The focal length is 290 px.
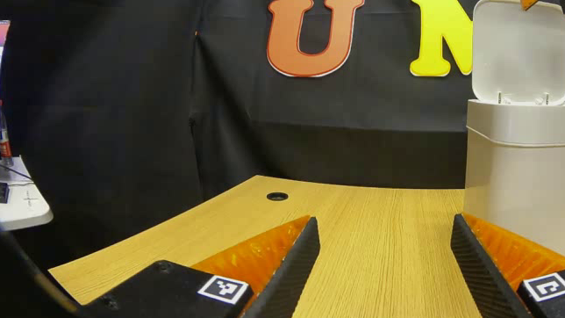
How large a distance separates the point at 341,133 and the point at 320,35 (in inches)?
12.39

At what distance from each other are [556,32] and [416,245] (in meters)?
0.46

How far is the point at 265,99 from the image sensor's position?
78.9 centimetres

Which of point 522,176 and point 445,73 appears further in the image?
point 445,73

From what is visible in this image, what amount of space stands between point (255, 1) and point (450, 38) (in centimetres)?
60.2

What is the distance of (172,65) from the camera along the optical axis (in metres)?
0.77

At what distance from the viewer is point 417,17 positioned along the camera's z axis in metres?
0.59

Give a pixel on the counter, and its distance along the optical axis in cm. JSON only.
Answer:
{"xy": [375, 256], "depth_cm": 38.6}

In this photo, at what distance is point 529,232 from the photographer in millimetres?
199

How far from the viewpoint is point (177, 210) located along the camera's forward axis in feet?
2.90

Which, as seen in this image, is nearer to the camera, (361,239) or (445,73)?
(361,239)

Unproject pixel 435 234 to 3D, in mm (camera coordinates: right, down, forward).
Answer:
(246, 159, 419)

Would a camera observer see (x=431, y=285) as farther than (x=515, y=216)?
Yes

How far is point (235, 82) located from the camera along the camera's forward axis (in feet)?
2.63

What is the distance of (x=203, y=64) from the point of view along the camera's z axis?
824 mm

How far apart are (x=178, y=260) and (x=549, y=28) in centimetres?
70.4

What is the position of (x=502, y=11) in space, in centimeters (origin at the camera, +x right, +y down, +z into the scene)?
(30.5, -24.1, 25.8)

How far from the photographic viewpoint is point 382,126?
67.0 cm
